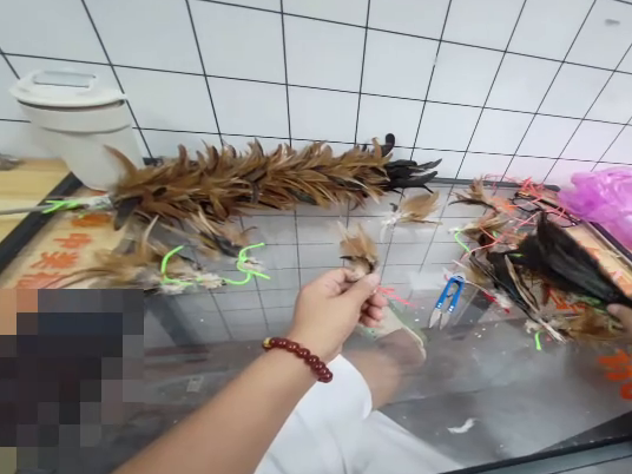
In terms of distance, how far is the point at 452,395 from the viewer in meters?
1.031

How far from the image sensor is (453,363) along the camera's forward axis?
1.106m

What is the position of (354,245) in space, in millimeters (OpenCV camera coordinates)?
(38, 12, 371)

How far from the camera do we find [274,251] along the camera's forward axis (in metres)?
0.884

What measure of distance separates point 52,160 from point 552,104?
29.45 inches

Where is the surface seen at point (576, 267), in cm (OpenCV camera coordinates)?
(28.6, 4.3, 35.4)

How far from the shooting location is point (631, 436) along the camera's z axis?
0.833ft

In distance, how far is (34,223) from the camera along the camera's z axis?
1.731 feet

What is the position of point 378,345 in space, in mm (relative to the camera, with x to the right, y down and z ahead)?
(131, 314, 784)

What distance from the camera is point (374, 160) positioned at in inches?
23.25

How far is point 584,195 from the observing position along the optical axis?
0.566m

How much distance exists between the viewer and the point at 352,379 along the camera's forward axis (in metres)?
0.450

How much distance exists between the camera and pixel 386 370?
78.3cm

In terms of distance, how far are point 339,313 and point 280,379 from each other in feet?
0.259
